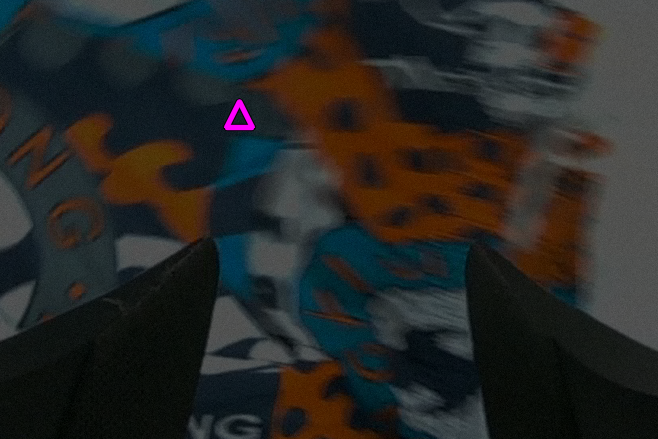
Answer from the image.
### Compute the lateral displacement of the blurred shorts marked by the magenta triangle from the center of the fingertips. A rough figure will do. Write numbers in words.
Forty-two millimetres to the left

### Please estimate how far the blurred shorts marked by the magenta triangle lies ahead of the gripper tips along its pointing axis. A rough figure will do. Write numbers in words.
Eighty-eight millimetres

